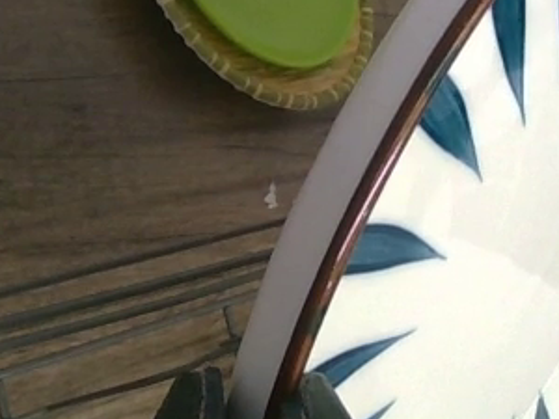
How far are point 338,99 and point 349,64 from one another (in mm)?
26

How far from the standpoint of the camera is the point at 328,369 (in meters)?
0.117

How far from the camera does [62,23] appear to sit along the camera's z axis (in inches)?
12.76

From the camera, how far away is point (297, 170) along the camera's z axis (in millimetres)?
408

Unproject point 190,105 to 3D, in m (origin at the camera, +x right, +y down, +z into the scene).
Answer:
(-0.045, -0.053, 0.367)

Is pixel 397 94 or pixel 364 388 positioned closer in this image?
pixel 397 94

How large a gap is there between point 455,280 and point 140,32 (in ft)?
0.843

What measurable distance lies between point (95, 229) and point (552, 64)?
0.223 metres

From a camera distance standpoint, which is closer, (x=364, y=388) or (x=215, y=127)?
(x=364, y=388)

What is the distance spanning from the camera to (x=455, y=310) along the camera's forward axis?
146 millimetres

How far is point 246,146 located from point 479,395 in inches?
9.31

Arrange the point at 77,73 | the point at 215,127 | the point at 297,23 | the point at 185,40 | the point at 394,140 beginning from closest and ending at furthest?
the point at 394,140
the point at 77,73
the point at 185,40
the point at 215,127
the point at 297,23

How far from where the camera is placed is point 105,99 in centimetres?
33.1

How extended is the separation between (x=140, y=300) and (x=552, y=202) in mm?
202

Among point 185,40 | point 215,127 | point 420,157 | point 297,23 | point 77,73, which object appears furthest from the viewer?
point 297,23

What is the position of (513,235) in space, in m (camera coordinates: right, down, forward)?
(0.048, 0.005, 0.154)

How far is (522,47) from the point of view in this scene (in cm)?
12.4

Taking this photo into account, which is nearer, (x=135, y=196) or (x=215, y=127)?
(x=135, y=196)

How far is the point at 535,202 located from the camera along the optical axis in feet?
0.510

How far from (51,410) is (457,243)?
0.198m

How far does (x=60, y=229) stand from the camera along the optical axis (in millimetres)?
301

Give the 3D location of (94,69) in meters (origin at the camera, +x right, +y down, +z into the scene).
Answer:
(-0.086, -0.065, 0.330)

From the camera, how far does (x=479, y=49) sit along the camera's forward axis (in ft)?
0.377
